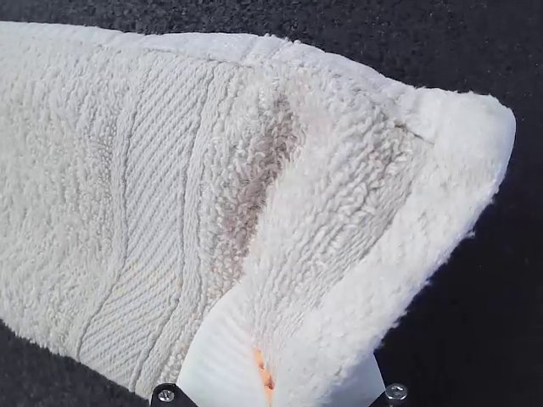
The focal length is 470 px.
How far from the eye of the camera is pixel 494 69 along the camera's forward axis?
0.336ft

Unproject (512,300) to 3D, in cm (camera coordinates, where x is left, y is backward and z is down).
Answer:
(-5.8, -10.1, 2.2)

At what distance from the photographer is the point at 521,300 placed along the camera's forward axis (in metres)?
0.10

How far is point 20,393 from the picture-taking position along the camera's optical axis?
0.461 ft

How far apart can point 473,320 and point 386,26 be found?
0.259 feet

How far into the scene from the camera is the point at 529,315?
0.10m

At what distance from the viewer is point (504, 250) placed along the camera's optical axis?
0.336 ft

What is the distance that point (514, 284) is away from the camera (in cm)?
10.1

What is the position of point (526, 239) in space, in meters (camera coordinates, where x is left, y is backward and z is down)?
(-0.062, -0.101, 0.006)

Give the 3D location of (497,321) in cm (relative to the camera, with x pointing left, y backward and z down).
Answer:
(-5.5, -10.2, 2.7)

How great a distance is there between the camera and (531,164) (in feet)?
0.33

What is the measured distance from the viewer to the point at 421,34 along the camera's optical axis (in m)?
0.11

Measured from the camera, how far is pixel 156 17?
0.430 feet
